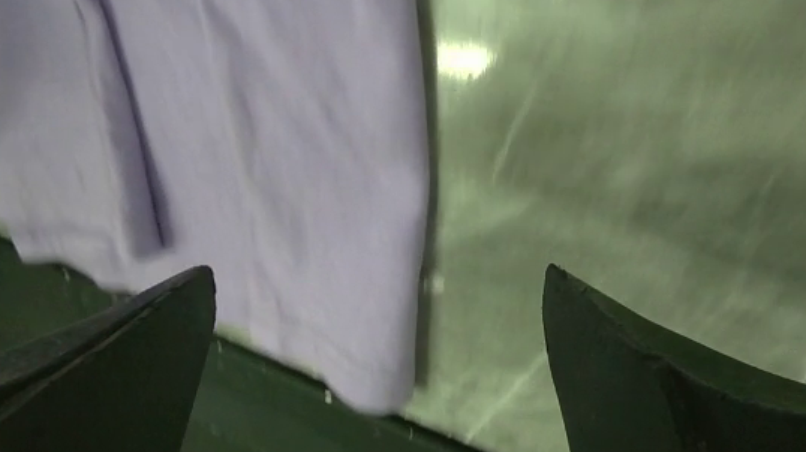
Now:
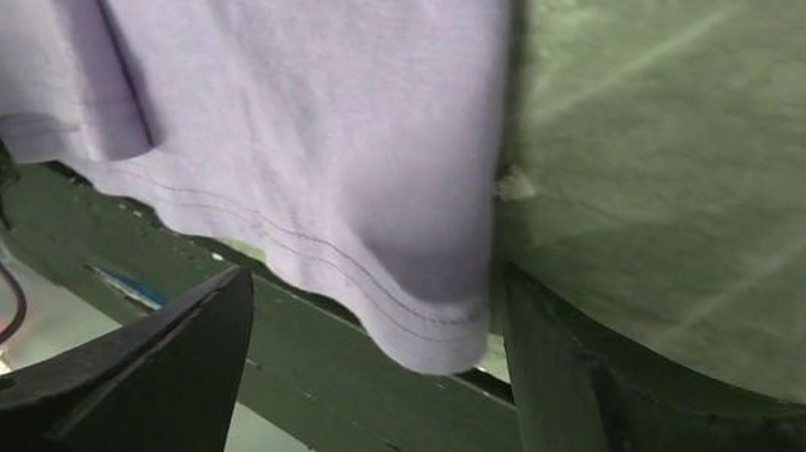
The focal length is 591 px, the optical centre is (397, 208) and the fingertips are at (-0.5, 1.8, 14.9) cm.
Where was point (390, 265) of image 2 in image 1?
[349, 337]
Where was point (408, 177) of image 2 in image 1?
[364, 277]
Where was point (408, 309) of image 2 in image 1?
[360, 366]
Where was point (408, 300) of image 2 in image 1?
[360, 360]
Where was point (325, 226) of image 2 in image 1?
[302, 312]
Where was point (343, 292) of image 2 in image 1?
[312, 356]
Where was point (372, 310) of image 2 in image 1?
[333, 368]
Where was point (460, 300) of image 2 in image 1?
[397, 358]
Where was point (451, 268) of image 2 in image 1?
[392, 337]
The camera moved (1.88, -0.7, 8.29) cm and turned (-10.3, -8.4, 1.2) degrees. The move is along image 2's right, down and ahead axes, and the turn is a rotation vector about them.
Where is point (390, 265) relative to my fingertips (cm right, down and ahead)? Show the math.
In image 1: (349, 337)
Lens distortion: small
Corrected for the turn = (349, 337) rotated by (10.3, 8.4, -1.2) degrees = (438, 229)
Disparity in x = 438 - 390 = 48 px
Pixels from centre = 438 - 397 = 41 px
Depth = (focal length * move right - pixels from centre * move ahead) / disparity = (591 * 1.88 - 41 * 8.29) / 48 = (1111.08 - 339.89) / 48 = 771.19 / 48 = 16.1 cm
Right of the camera = (x - centre x) * depth / focal length = (390 - 397) * 16.1 / 591 = -0.2 cm
Down from the camera = (y - centre y) * depth / focal length = (265 - 208) * 16.1 / 591 = 1.6 cm
Offset = (right, down, depth) - fingertips = (-0.2, 1.6, 16.1) - (-0.5, 1.8, 14.9) = (0.3, -0.2, 1.2) cm
Between the fingers? maybe
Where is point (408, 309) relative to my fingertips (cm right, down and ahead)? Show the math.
In image 1: (360, 366)
Lens distortion: small
Corrected for the turn = (360, 366) rotated by (10.3, 8.4, -1.2) degrees = (449, 256)
Disparity in y = 256 - 309 = -53 px
Pixels from centre = 256 - 208 = 48 px
Depth = (focal length * move down - pixels from centre * move ahead) / disparity = (591 * (-0.7) - 48 * 8.29) / (-53) = (-413.7 - 397.92) / (-53) = -811.62 / (-53) = 15.3 cm
Right of the camera = (x - centre x) * depth / focal length = (408 - 397) * 15.3 / 591 = 0.3 cm
Down from the camera = (y - centre y) * depth / focal length = (309 - 208) * 15.3 / 591 = 2.6 cm
Offset = (right, down, depth) - fingertips = (0.3, 2.6, 15.3) - (-0.5, 1.8, 14.9) = (0.8, 0.8, 0.4) cm
Between the fingers? yes
